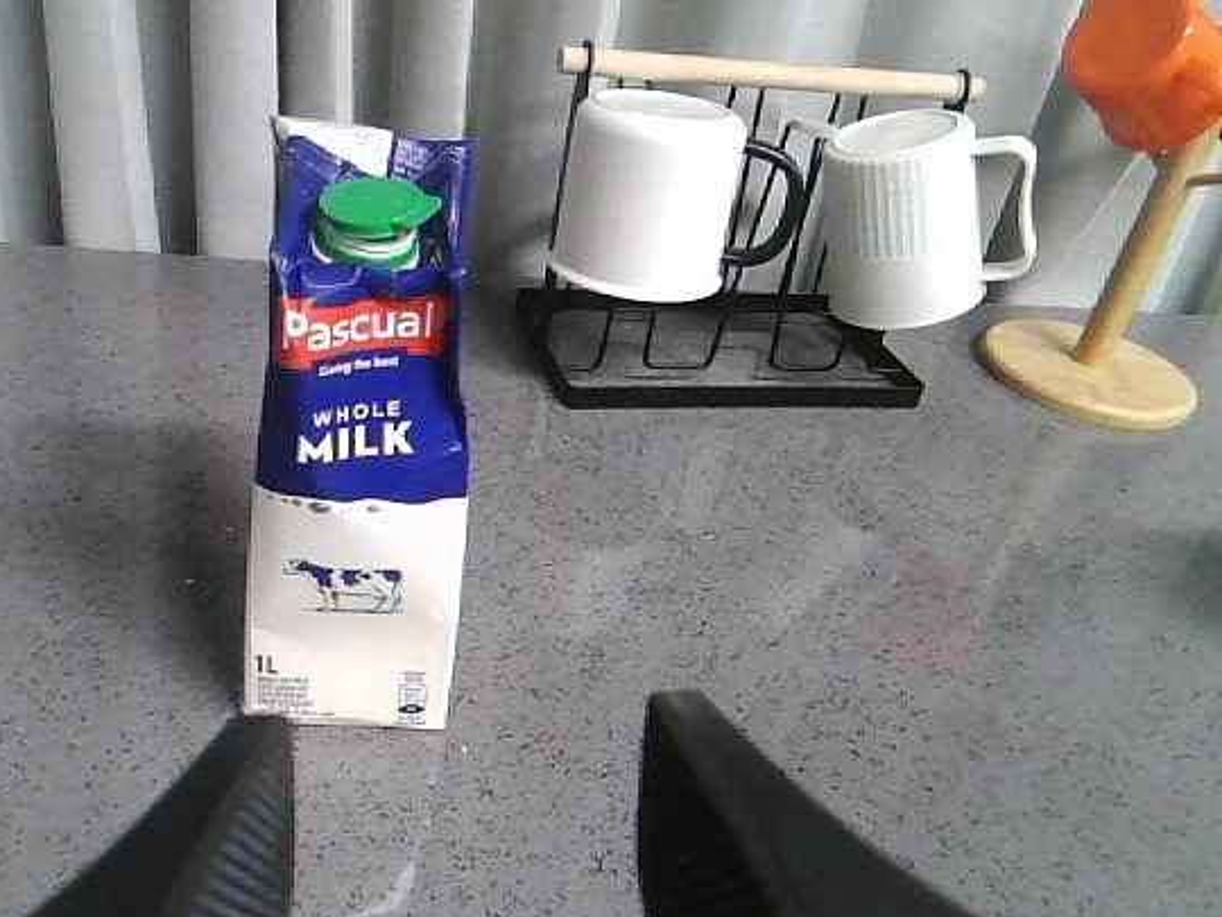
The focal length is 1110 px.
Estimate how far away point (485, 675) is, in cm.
43.8
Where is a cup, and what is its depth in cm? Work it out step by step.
Pixel: (657, 157)
Endpoints: (565, 180), (798, 223)
Size in the image = √((798 − 565)² + (223 − 180)²) = 237 px
Real size ≈ 12.4 cm
Distance = focal length × real size ÷ size in the image = 1110 × 12.4 ÷ 237 = 58.1 cm
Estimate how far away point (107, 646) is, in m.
0.427
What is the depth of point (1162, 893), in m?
0.391
